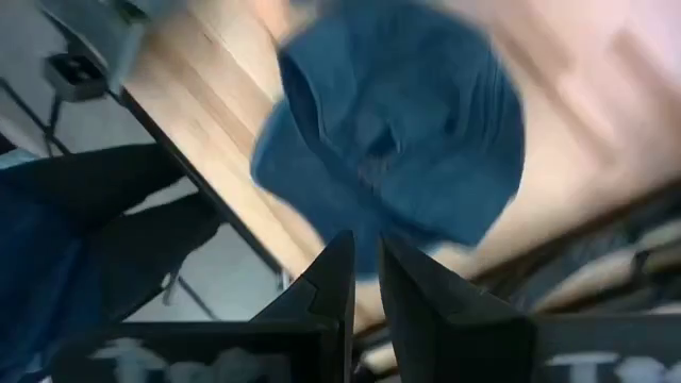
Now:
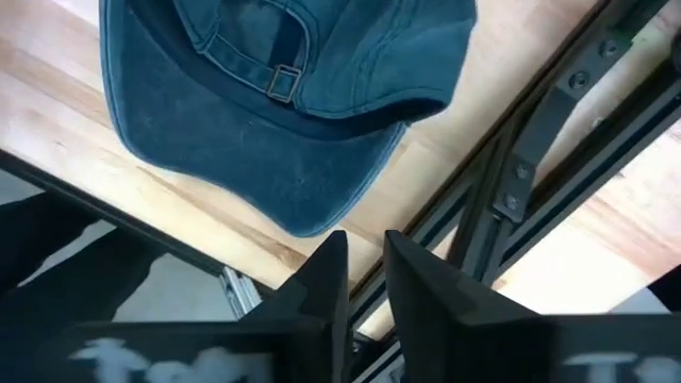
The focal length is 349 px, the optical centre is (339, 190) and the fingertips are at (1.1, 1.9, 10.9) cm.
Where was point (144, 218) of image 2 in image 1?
[233, 206]
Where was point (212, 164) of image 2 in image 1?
[302, 202]
